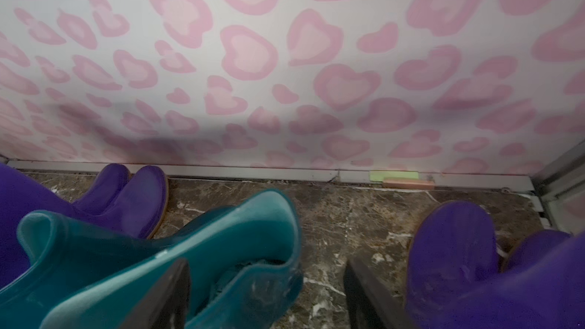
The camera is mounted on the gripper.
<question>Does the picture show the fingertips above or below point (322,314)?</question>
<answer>Above</answer>
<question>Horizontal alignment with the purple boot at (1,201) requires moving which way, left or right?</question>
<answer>Left</answer>
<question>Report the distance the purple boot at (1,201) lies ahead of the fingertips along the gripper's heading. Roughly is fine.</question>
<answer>0.14 meters</answer>
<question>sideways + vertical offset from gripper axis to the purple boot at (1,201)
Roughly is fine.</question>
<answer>0.28 meters to the left; 0.10 meters down</answer>
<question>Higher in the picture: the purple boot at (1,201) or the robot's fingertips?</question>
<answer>The purple boot at (1,201)</answer>
